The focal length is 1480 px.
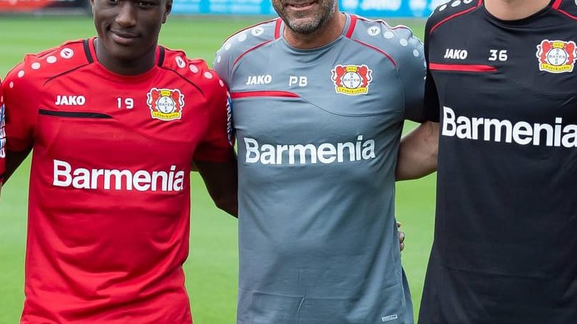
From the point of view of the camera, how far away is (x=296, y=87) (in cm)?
477

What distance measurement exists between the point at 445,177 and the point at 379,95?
461 millimetres

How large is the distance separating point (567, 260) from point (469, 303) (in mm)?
319

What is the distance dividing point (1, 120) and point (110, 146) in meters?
0.35

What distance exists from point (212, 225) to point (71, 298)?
6.41 m

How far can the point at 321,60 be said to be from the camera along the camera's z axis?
4.81 meters

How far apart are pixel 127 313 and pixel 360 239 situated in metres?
0.80

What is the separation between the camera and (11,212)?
11.3m

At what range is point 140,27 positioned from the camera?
452cm

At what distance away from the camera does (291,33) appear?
484 cm

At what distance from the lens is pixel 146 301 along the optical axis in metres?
4.52

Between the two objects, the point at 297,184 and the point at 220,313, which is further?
the point at 220,313

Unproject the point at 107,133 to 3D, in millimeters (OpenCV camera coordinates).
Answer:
(-554, -89, 4547)

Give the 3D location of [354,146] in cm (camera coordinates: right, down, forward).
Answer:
(21, -5, 473)

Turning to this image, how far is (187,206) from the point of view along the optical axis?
4.68m

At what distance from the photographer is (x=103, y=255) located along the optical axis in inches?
177

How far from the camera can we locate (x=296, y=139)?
4.72 metres

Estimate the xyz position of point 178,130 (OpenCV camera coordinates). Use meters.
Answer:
(-0.34, -0.10, 4.62)

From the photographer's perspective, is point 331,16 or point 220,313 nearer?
point 331,16

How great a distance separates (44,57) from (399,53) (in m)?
1.15
